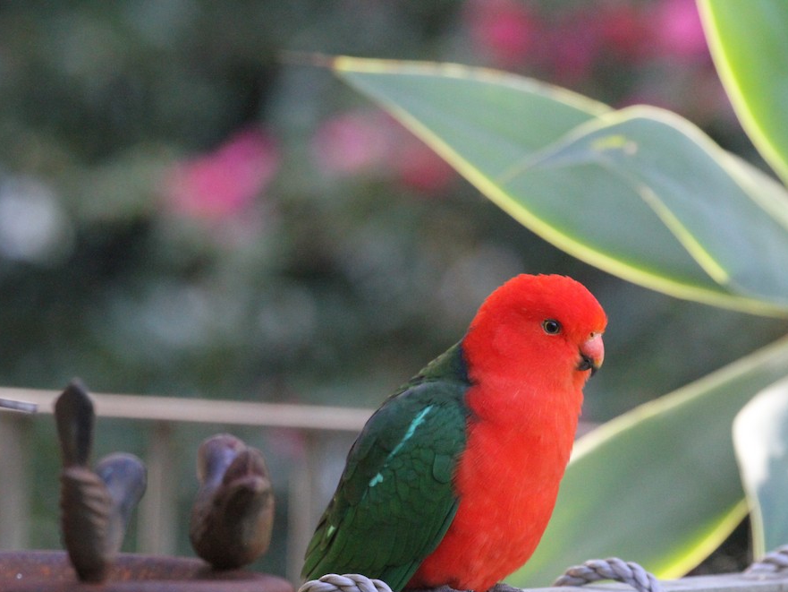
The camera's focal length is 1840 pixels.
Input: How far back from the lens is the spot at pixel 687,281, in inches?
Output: 68.7
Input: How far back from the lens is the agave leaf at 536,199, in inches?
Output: 67.4
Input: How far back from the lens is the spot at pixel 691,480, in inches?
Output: 66.8
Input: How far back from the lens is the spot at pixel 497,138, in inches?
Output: 68.7
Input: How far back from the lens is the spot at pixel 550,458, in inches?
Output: 57.4
